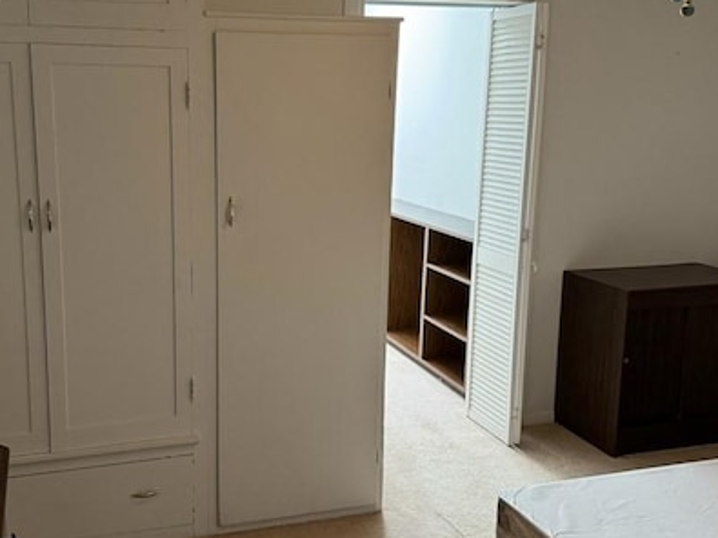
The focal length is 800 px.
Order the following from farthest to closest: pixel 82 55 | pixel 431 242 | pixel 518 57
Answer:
pixel 431 242, pixel 518 57, pixel 82 55

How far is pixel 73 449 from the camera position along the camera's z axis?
259 centimetres

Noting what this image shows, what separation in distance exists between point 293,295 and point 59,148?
94cm

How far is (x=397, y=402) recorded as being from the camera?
170 inches

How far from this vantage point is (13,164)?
235 centimetres

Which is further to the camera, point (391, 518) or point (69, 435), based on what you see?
point (391, 518)

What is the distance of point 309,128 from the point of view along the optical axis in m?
2.73

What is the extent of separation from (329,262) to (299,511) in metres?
0.94

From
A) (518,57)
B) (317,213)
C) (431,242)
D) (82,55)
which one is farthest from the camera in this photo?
(431,242)

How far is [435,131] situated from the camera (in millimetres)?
5082

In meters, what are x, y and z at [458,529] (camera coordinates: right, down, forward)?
(0.36, 0.96, 3.04)

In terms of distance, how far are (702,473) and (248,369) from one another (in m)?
1.50

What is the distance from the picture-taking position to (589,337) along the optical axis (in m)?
3.83

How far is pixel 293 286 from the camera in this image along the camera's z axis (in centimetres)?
282

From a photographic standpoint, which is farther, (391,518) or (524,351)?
(524,351)

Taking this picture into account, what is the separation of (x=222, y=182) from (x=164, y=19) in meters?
0.55

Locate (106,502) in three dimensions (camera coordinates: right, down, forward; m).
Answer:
(-0.86, 0.80, 2.69)

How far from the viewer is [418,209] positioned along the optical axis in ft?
17.2

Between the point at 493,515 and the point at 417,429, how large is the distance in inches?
33.1

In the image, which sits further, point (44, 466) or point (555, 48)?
point (555, 48)

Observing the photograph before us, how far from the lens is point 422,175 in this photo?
533cm

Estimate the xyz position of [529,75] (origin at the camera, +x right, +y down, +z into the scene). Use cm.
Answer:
(73, -84, 357)

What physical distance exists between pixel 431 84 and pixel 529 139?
5.24 feet
